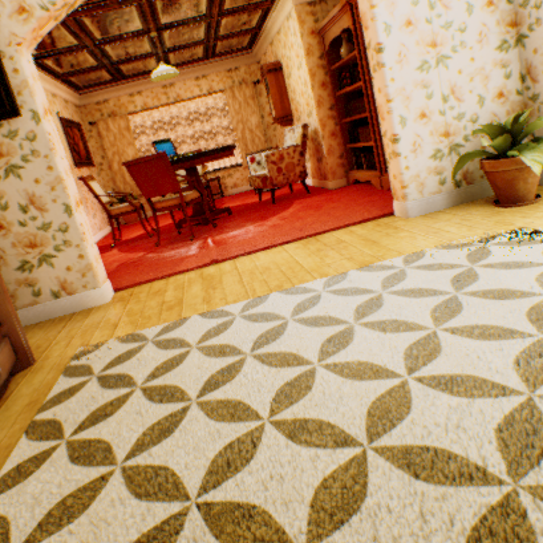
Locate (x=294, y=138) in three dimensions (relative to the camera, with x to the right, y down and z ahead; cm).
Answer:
(38, -234, 734)

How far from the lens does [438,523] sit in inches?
44.5

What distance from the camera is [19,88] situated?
131 inches

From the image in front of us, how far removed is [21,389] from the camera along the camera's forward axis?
8.30 ft

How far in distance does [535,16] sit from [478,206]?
5.53 ft

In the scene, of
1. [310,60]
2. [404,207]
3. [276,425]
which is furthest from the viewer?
[310,60]

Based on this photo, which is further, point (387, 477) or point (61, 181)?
point (61, 181)

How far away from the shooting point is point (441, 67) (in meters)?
3.92

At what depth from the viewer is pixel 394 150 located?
13.4 feet

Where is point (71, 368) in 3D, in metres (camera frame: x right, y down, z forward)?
(-1.27, 0.60, 2.65)

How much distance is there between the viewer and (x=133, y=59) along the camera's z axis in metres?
7.61

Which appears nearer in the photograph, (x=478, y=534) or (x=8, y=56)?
(x=478, y=534)

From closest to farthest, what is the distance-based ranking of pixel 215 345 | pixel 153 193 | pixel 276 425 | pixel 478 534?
pixel 478 534 < pixel 276 425 < pixel 215 345 < pixel 153 193

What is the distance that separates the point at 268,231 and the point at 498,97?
8.94 ft

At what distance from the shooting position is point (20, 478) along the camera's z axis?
166 cm

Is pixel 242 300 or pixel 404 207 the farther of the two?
pixel 404 207

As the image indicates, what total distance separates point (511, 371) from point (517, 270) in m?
1.05

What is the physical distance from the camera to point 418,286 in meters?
2.55

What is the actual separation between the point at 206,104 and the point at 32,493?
10095mm

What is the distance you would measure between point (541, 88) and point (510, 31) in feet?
2.02

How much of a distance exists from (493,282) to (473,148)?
2.30 m

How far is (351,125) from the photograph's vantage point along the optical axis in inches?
273

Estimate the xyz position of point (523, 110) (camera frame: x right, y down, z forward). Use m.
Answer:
(2.21, -1.42, 3.78)
